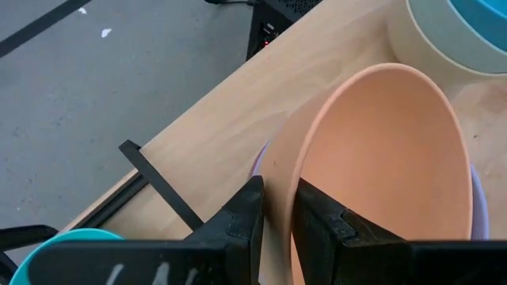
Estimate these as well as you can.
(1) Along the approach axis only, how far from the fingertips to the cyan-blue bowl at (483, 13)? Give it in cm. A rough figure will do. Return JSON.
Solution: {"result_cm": 11}
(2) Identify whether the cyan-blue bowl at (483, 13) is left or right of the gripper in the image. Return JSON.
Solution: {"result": "right"}
